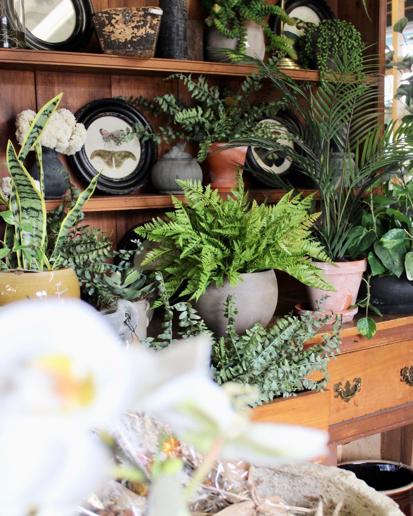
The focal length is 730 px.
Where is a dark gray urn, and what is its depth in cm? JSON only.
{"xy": [52, 174], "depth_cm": 203.6}
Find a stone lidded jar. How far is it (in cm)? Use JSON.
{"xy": [175, 170], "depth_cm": 216.9}
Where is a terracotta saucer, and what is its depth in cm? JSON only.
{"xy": [332, 319], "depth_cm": 203.6}
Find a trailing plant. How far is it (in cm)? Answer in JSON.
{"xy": [260, 349], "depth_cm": 175.8}
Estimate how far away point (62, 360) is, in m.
0.868
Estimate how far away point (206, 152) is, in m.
2.194
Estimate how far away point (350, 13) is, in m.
2.563
